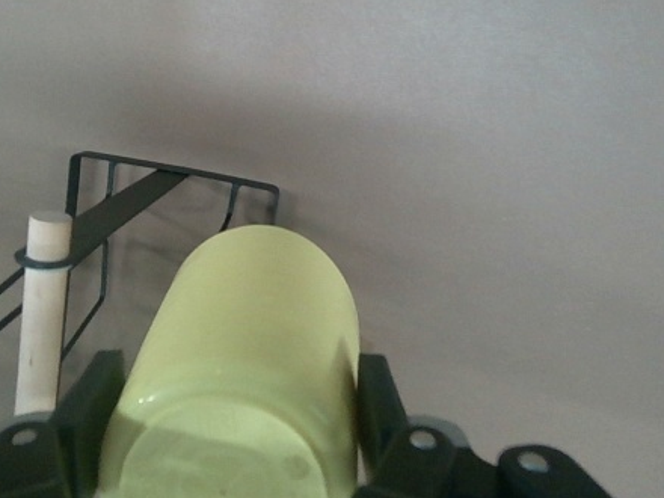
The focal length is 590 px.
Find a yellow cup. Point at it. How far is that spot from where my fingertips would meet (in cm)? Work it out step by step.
Where the fingertips would meet: at (244, 381), depth ≈ 16.4 cm
Yellow cup: at (234, 332), depth ≈ 13.3 cm
Ahead = object depth - fingertip depth = 13.3 - 16.4 = -3.1 cm
Right of the fingertips ≈ 0.0 cm
Down from the fingertips ≈ -2.2 cm
Total distance = sqrt(ahead^2 + right^2 + down^2) = sqrt((-3.1)^2 + 0.0^2 + (-2.2)^2) = 3.8 cm
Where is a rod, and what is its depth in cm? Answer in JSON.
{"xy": [39, 302], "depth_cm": 21.8}
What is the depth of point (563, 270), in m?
0.354
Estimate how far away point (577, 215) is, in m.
0.348
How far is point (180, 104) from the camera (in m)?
0.360
